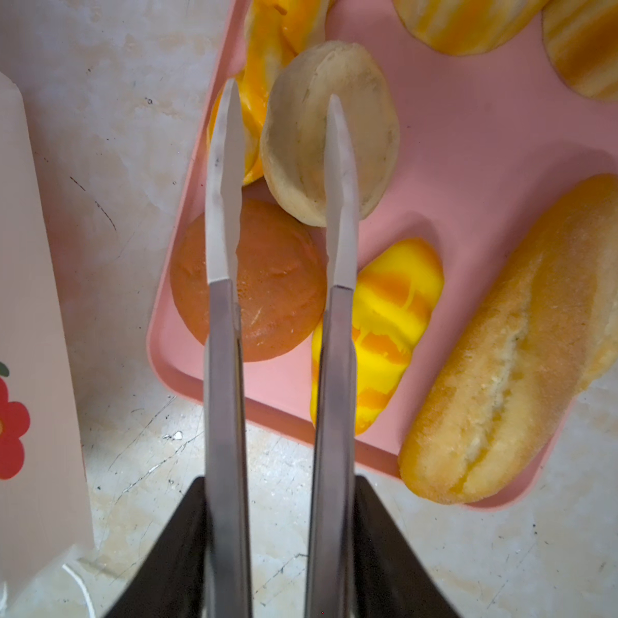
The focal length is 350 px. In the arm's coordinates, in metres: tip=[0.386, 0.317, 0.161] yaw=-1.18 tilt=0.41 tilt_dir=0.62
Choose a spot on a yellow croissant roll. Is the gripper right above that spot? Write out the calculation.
Yellow croissant roll: at (382, 332)
Going straight down, the gripper lands at: (268, 500)
Offset right in the picture ≈ 0.053 m
Offset up in the picture ≈ 0.027 m
Picture right, in the arm's axes = (cos(yaw), sin(yaw)) = (cos(-1.18), sin(-1.18)) = (0.381, -0.925)
Picture up, in the arm's axes = (-sin(yaw), cos(yaw)) = (0.925, 0.381)
Move = offset right × picture right + offset up × picture up = 0.053 × (0.381, -0.925) + 0.027 × (0.925, 0.381) = (0.045, -0.039) m
Target = tip + move = (0.386, 0.317) + (0.045, -0.039) = (0.431, 0.278) m
Distance to move = √(0.045² + (-0.039)²) = 0.060 m
Lined up (within 0.02 m)? 0.060 ≥ 0.02, so no
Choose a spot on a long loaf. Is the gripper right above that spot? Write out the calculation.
Long loaf: at (532, 342)
Going straight down, the gripper lands at: (268, 500)
Offset right in the picture ≈ 0.124 m
Offset up in the picture ≈ 0.025 m
Picture right, in the arm's axes = (cos(yaw), sin(yaw)) = (cos(-1.18), sin(-1.18)) = (0.381, -0.925)
Picture up, in the arm's axes = (-sin(yaw), cos(yaw)) = (0.925, 0.381)
Move = offset right × picture right + offset up × picture up = 0.124 × (0.381, -0.925) + 0.025 × (0.925, 0.381) = (0.070, -0.105) m
Target = tip + move = (0.386, 0.317) + (0.070, -0.105) = (0.456, 0.212) m
Distance to move = √(0.070² + (-0.105)²) = 0.126 m
Lined up (within 0.02 m)? 0.126 ≥ 0.02, so no
